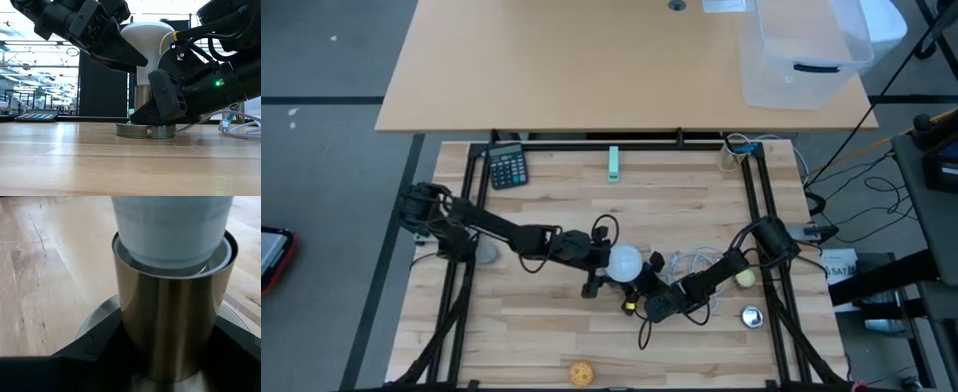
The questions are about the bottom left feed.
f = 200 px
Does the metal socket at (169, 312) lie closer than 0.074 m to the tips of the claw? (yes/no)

yes

